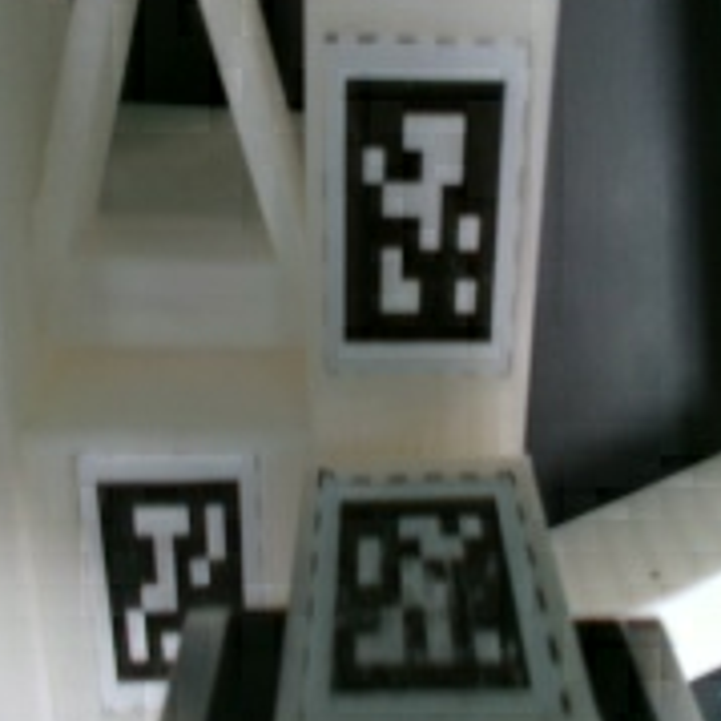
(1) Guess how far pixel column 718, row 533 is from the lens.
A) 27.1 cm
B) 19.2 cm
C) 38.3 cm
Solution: B)
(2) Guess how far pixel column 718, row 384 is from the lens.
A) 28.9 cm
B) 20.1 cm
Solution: B)
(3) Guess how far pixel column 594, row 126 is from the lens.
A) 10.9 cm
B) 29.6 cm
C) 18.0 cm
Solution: C)
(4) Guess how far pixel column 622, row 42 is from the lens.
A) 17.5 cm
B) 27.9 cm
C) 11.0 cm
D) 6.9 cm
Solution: A)
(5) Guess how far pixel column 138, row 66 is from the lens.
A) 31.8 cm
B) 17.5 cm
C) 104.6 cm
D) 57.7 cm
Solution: B)
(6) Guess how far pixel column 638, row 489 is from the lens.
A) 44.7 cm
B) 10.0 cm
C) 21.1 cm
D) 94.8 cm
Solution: C)
